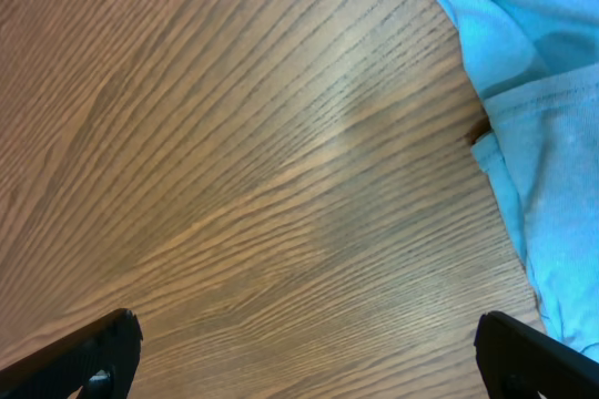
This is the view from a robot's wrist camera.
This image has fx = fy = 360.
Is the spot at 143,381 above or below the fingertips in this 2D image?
Below.
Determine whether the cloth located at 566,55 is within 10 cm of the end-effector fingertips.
Nope.
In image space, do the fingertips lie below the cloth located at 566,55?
Yep.
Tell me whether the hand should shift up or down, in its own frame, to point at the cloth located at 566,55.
Up.
